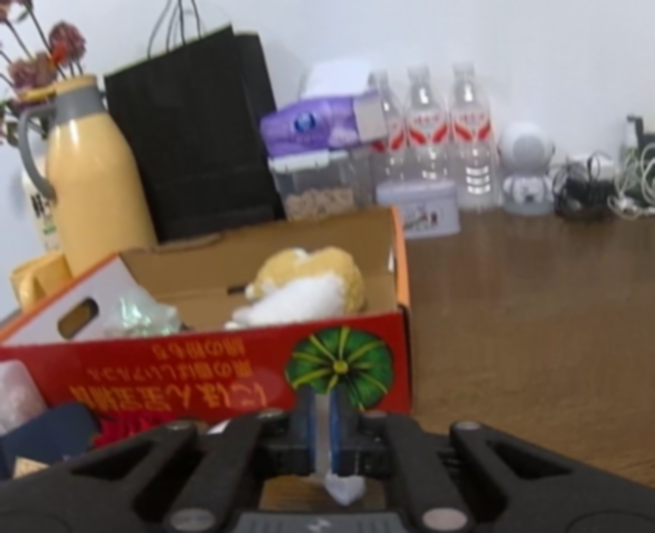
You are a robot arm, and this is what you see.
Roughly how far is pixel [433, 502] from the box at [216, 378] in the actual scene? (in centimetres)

20.0

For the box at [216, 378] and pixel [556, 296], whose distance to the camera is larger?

pixel [556, 296]

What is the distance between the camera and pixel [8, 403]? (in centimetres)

22.4

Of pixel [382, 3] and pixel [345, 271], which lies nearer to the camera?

pixel [345, 271]

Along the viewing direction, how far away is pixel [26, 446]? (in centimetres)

19.4

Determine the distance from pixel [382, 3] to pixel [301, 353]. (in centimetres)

57.4

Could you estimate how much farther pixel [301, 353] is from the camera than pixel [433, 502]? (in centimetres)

16.6

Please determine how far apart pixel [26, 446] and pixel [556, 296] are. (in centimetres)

41.5

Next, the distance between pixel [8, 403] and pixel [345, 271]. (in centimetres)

27.4

